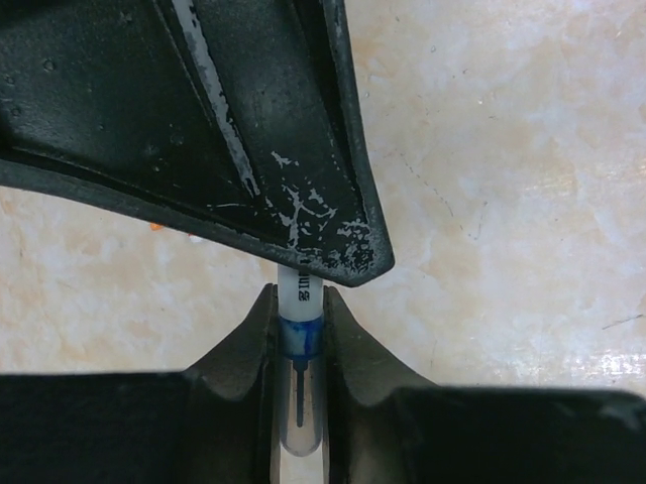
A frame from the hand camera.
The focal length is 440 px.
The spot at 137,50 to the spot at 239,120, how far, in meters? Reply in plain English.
The distance of the spot at 137,50 from the spot at 239,120 is about 0.020 meters.

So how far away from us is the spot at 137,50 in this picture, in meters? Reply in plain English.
Relative to the camera, the spot at 137,50 sits at a depth of 0.068 meters.

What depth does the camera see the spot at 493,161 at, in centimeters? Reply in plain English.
Relative to the camera, the spot at 493,161 sits at a depth of 25.3 centimeters.

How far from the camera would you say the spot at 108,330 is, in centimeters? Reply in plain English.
The camera sees the spot at 108,330 at a depth of 36.9 centimeters.

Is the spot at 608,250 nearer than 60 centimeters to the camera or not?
yes

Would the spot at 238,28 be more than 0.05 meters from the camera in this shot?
yes

